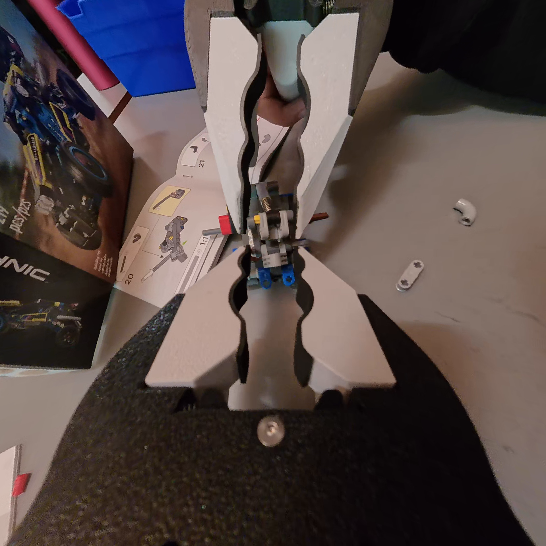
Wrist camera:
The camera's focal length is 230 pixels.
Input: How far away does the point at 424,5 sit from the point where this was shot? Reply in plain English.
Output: About 152mm.
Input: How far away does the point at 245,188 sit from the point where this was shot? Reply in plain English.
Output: About 125mm.
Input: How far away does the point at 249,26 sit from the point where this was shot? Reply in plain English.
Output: About 119mm.
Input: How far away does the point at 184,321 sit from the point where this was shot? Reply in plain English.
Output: About 82mm.
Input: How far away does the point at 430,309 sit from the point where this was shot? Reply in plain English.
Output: About 146mm.
